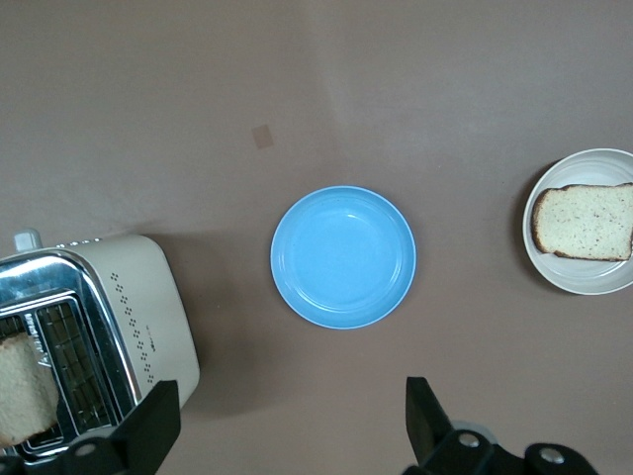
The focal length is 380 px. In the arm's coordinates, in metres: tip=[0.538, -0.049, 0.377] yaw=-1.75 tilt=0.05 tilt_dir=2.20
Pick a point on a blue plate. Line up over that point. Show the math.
Blue plate: at (343, 244)
Where the gripper would land: (321, 253)
Error right in the picture ≈ 0.032 m
Error up in the picture ≈ 0.011 m
Picture right, in the arm's axes = (cos(yaw), sin(yaw)) = (cos(-1.75), sin(-1.75)) = (-0.178, -0.984)
Picture up, in the arm's axes = (-sin(yaw), cos(yaw)) = (0.984, -0.178)
Move = error right · picture right + error up · picture up = 0.032 · (-0.178, -0.984) + 0.011 · (0.984, -0.178) = (0.005, -0.033) m
New position = tip + move = (0.538, -0.049) + (0.005, -0.033) = (0.543, -0.082) m
Distance to move = √(0.005² + (-0.033)²) = 0.033 m
Already lined up (within 0.02 m)? 0.033 ≥ 0.02, so no
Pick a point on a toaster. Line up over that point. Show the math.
Toaster: at (97, 304)
Where the gripper would land: (321, 253)
Error right in the picture ≈ -0.216 m
Error up in the picture ≈ -0.021 m
Picture right, in the arm's axes = (cos(yaw), sin(yaw)) = (cos(-1.75), sin(-1.75)) = (-0.178, -0.984)
Picture up, in the arm's axes = (-sin(yaw), cos(yaw)) = (0.984, -0.178)
Move = error right · picture right + error up · picture up = -0.216 · (-0.178, -0.984) + (-0.021) · (0.984, -0.178) = (0.018, 0.216) m
New position = tip + move = (0.538, -0.049) + (0.018, 0.216) = (0.556, 0.167) m
Distance to move = √(0.018² + 0.216²) = 0.217 m
Already lined up (within 0.02 m)? 0.217 ≥ 0.02, so no
